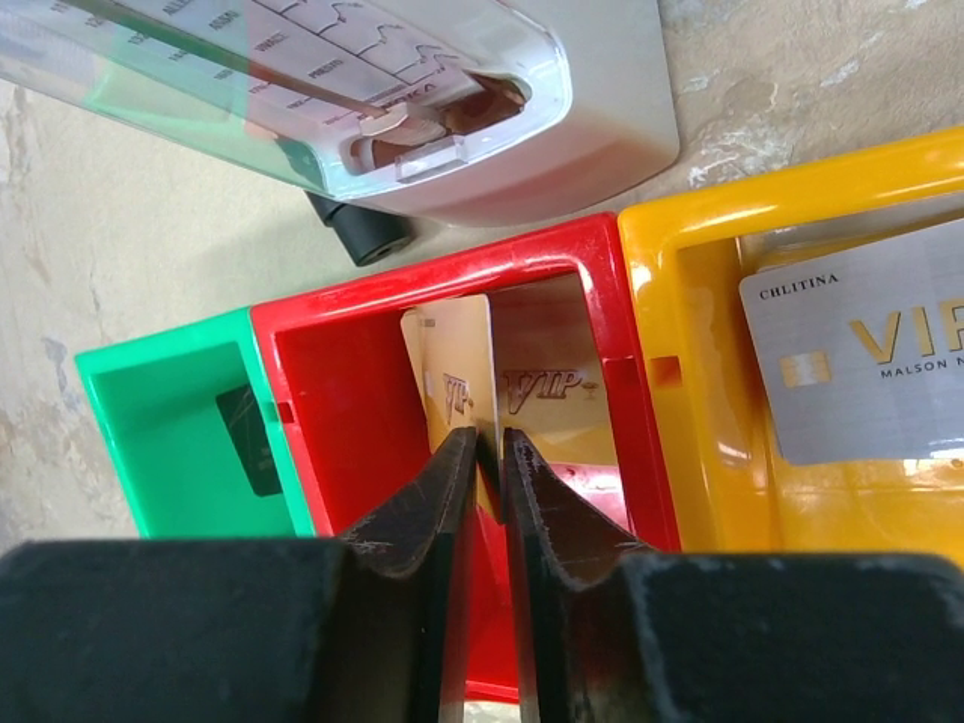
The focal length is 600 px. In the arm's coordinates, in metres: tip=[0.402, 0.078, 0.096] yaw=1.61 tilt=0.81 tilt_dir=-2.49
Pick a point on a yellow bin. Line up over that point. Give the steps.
Yellow bin: at (708, 226)
Spot straight below the gripper: (564, 398)
Offset right in the image ~ 0.049 m
Offset up in the image ~ 0.053 m
Image right, in the arm's axes = (cos(yaw), sin(yaw)) = (cos(1.61), sin(1.61)) = (-0.039, 0.999)
Image up, in the arm's axes = (-sin(yaw), cos(yaw)) = (-0.999, -0.039)
Move = offset right * image right + offset up * image up = 0.049 * (-0.039, 0.999) + 0.053 * (-0.999, -0.039) = (-0.055, 0.047) m
New position = tip + move = (0.402, 0.078) + (-0.055, 0.047) = (0.347, 0.125) m
Distance to move = sqrt((-0.055)**2 + 0.047**2) = 0.072 m
Already lined up (within 0.02 m)? 0.072 >= 0.02, so no
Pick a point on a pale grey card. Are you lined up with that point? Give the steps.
Pale grey card: at (859, 362)
Spot straight below the gripper: (564, 398)
Offset right in the image ~ 0.079 m
Offset up in the image ~ 0.021 m
Image right, in the arm's axes = (cos(yaw), sin(yaw)) = (cos(1.61), sin(1.61)) = (-0.039, 0.999)
Image up, in the arm's axes = (-sin(yaw), cos(yaw)) = (-0.999, -0.039)
Move = offset right * image right + offset up * image up = 0.079 * (-0.039, 0.999) + 0.021 * (-0.999, -0.039) = (-0.024, 0.078) m
New position = tip + move = (0.402, 0.078) + (-0.024, 0.078) = (0.378, 0.156) m
Distance to move = sqrt((-0.024)**2 + 0.078**2) = 0.082 m
Lined up (within 0.02 m)? 0.082 >= 0.02, so no
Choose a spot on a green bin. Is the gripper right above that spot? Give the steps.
Green bin: at (166, 437)
Spot straight below the gripper: (564, 398)
Offset right in the image ~ -0.180 m
Offset up in the image ~ -0.038 m
Image right, in the arm's axes = (cos(yaw), sin(yaw)) = (cos(1.61), sin(1.61)) = (-0.039, 0.999)
Image up, in the arm's axes = (-sin(yaw), cos(yaw)) = (-0.999, -0.039)
Move = offset right * image right + offset up * image up = -0.180 * (-0.039, 0.999) + (-0.038) * (-0.999, -0.039) = (0.045, -0.178) m
New position = tip + move = (0.402, 0.078) + (0.045, -0.178) = (0.447, -0.100) m
Distance to move = sqrt(0.045**2 + (-0.178)**2) = 0.184 m
Lined up (within 0.02 m)? 0.184 >= 0.02, so no
